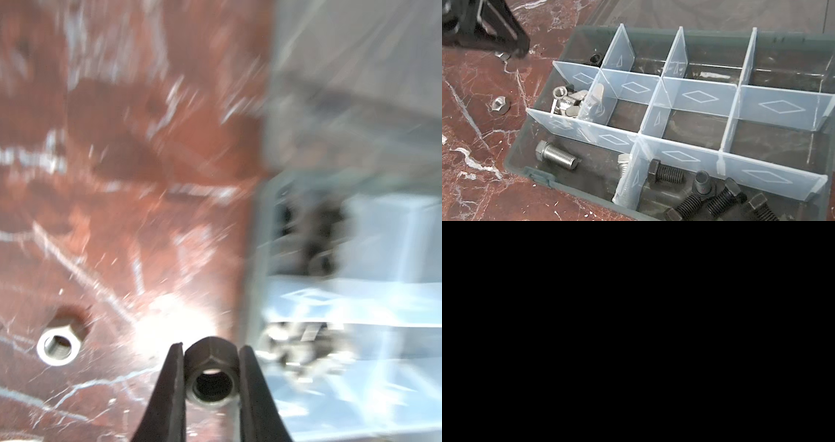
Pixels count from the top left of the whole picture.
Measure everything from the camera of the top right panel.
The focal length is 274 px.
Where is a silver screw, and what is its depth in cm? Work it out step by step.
Position in the image: (556, 155)
Opposite edges: (535, 148), (578, 164)
Apparent size = √((578 − 535)² + (164 − 148)²) = 46 px
Actual size ≈ 5.6 cm
Depth = focal length × actual size / apparent size = 274 × 5.6 / 46 = 33.4 cm
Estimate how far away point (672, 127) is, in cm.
30.8
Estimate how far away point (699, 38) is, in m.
0.300
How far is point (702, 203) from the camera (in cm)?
25.8
